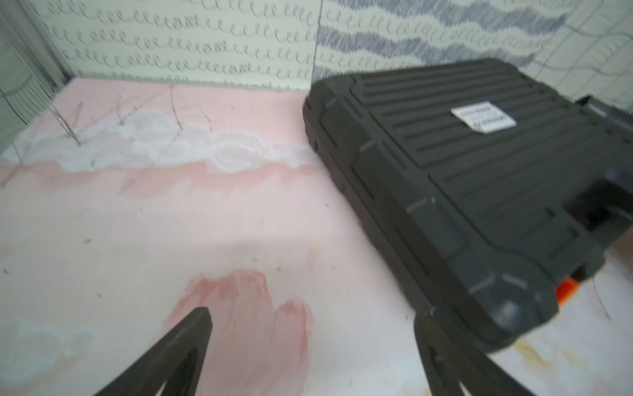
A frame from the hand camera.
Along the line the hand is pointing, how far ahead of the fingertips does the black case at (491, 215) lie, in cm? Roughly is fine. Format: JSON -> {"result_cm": 8}
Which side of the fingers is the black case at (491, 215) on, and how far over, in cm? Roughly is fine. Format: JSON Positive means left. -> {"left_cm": -13}
